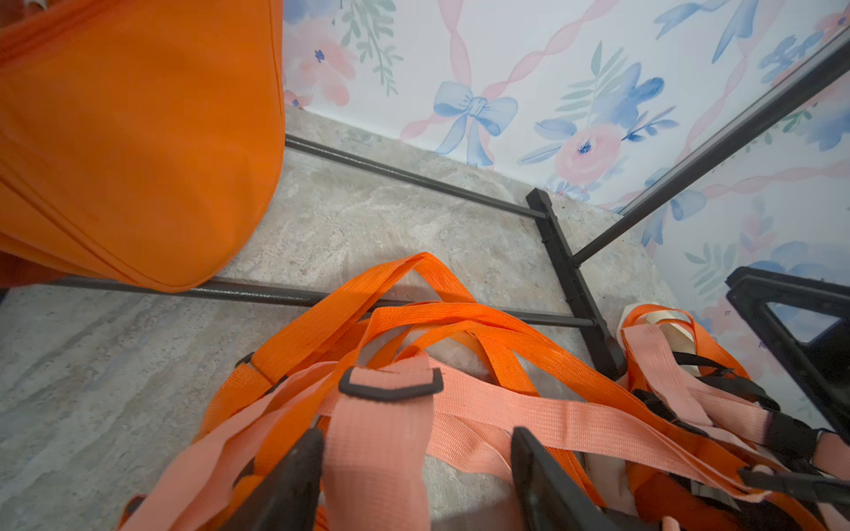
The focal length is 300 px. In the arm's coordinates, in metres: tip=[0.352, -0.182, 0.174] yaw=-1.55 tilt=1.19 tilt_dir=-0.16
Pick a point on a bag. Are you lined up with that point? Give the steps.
Bag: pixel (138, 138)
Where the gripper would land if lowered vertically: (327, 486)
Error right in the picture ≈ -0.162 m
Error up in the picture ≈ 0.152 m
Picture right, in the arm's axes = (cos(yaw), sin(yaw)) = (cos(-1.55), sin(-1.55)) = (0.021, -1.000)
Picture up, in the arm's axes = (-sin(yaw), cos(yaw)) = (1.000, 0.021)
Move = error right · picture right + error up · picture up = -0.162 · (0.021, -1.000) + 0.152 · (1.000, 0.021) = (0.149, 0.165) m
New position = tip + move = (0.352, -0.182) + (0.149, 0.165) = (0.501, -0.017) m
Distance to move = √(0.149² + 0.165²) = 0.222 m
Lined up (within 0.02 m)? 0.222 ≥ 0.02, so no
